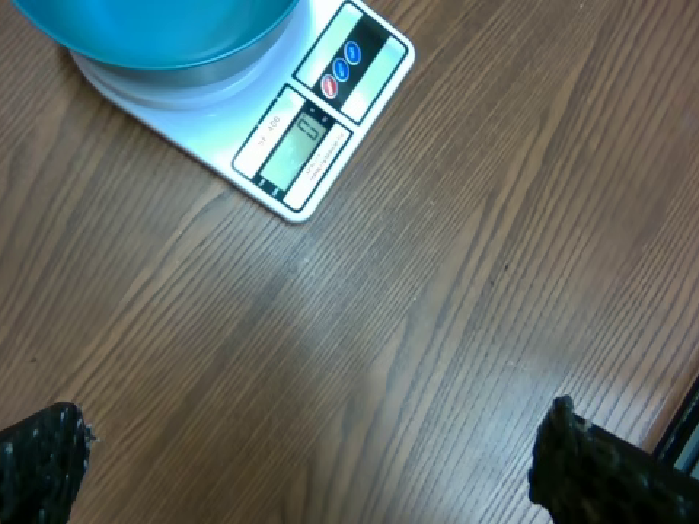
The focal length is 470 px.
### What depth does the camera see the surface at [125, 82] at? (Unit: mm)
270 mm

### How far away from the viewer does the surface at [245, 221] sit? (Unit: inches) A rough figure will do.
13 in

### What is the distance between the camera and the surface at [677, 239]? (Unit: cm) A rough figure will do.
37 cm

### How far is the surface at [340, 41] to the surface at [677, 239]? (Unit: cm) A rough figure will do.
29 cm

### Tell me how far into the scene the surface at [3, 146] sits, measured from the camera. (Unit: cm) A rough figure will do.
30 cm

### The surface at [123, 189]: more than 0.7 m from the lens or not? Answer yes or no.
no

